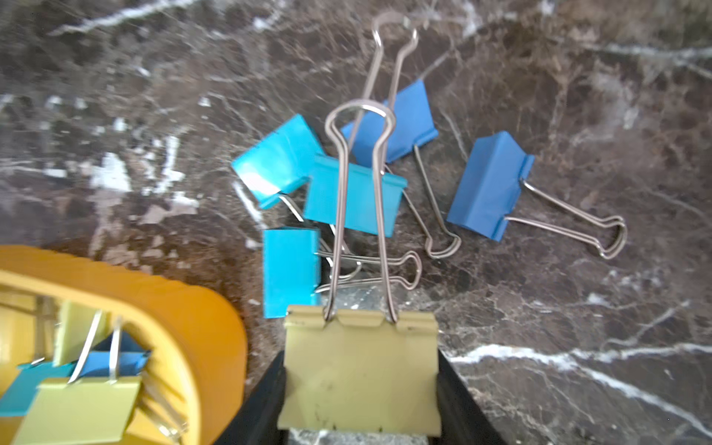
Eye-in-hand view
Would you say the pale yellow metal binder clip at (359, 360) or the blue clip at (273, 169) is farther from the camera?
The blue clip is deeper.
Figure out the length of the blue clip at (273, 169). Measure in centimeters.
around 5.1 cm
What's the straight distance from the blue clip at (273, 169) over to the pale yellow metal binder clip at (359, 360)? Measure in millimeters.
112 mm or so.
